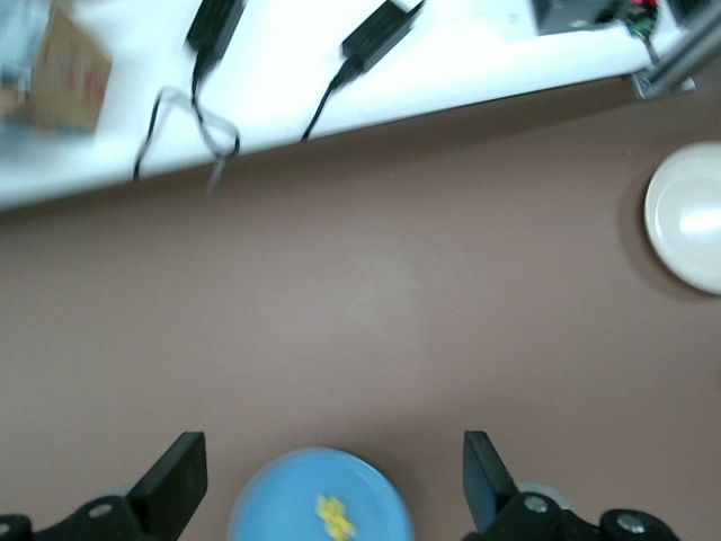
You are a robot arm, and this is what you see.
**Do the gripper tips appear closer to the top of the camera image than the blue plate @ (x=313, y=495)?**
yes

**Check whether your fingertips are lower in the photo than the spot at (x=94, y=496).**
no

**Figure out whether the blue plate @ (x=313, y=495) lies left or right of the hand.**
left

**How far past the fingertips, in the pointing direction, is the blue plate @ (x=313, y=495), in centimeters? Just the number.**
32.6

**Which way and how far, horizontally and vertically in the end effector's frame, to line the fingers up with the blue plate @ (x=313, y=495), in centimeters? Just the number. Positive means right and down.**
[-4.9, 22.5]

